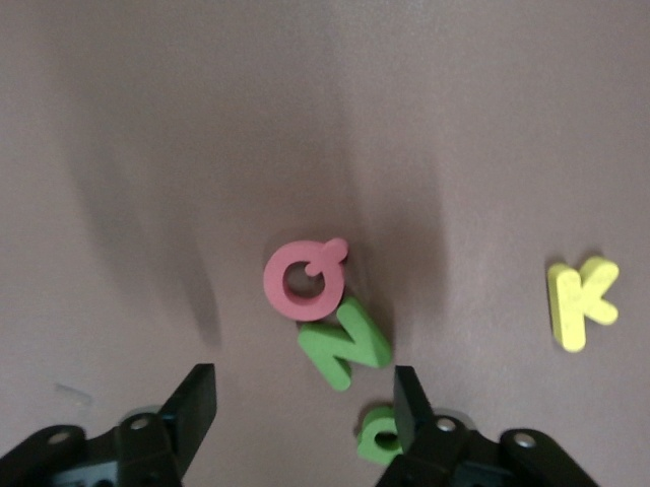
Judging by eye, pixel column 547, row 316 is sixteen centimetres from the camera.
The segment joining pixel column 490, row 424 and pixel column 437, row 468 has a length of ten centimetres.
Relative to the camera, pixel column 293, row 332 is deeper than pixel column 437, row 468 by nine centimetres.
Comparing pixel column 326, row 20 with pixel column 374, row 369, the nearer to the camera is pixel column 326, row 20.
The 3D distance between pixel column 326, row 20 and pixel column 374, row 369 comes to fourteen centimetres.
The camera depth at pixel column 490, row 424 is seventeen centimetres.
